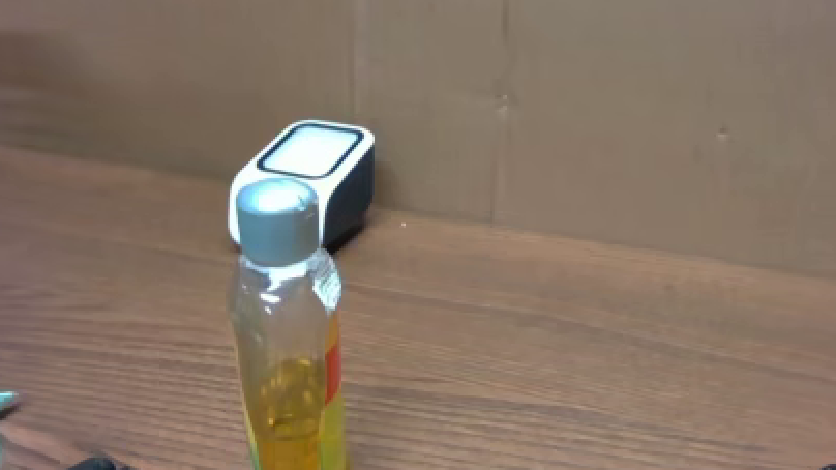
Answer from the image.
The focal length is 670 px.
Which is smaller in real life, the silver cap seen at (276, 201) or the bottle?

the silver cap

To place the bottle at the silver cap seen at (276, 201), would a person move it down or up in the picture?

up

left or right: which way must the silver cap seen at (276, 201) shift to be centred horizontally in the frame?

right

